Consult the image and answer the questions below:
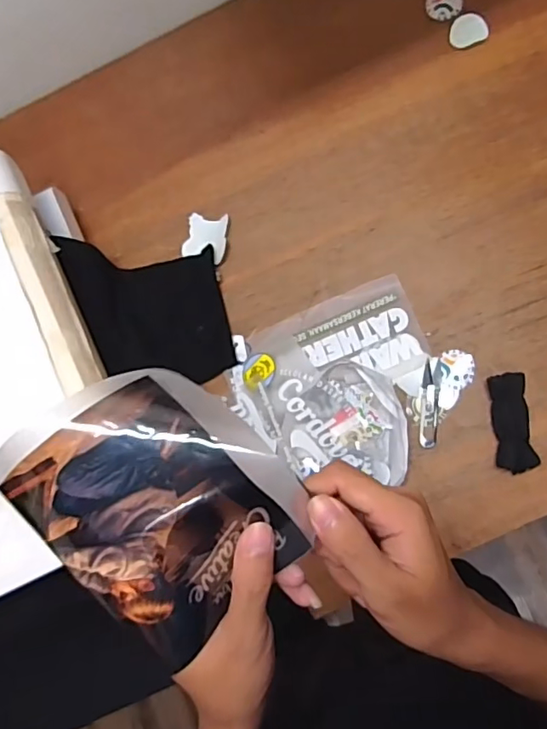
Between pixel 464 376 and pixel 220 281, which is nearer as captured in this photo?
pixel 464 376

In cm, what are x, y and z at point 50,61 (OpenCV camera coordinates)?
(-33.7, -47.1, 93.3)

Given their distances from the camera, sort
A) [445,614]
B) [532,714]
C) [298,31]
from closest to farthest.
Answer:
[445,614], [532,714], [298,31]

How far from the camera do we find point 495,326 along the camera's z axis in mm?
722

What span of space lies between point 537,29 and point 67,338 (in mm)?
785

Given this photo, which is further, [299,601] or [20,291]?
[20,291]

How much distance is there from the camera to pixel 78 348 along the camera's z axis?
682 mm

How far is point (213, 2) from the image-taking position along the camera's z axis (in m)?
0.93

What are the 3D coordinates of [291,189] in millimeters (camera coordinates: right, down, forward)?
(33, -257, 818)

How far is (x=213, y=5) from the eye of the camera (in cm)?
93.7

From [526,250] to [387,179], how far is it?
223mm

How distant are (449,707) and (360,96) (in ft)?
2.60

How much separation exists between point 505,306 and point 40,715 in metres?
0.87

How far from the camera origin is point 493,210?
74.1 centimetres

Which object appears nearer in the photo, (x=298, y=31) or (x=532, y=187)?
(x=532, y=187)

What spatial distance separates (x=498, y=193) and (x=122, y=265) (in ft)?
1.82

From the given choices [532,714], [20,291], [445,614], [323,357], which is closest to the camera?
[445,614]

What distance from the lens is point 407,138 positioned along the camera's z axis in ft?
2.58

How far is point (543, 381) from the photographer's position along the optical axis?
2.271 feet

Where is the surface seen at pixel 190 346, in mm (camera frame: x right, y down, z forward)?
(-111, -24, 795)

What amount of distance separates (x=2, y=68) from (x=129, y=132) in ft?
0.69

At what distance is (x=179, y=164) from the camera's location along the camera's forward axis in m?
0.88

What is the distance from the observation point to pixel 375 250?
0.77m
